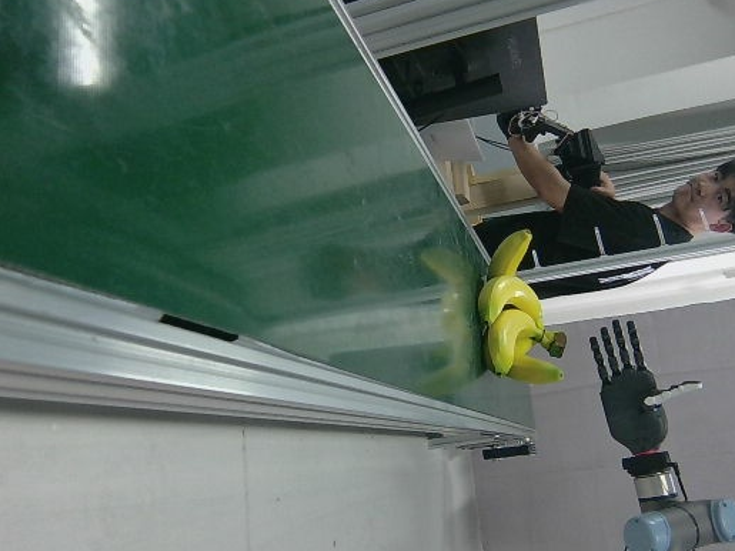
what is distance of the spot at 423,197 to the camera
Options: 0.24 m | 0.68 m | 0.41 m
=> 0.68 m
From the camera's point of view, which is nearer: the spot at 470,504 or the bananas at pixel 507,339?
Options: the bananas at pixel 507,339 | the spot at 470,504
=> the bananas at pixel 507,339
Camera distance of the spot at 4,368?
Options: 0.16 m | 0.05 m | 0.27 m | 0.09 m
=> 0.16 m
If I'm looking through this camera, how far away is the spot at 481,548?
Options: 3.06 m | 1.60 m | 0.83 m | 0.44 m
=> 1.60 m
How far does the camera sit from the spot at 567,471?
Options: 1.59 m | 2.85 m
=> 1.59 m
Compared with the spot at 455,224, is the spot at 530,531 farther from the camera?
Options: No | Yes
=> Yes
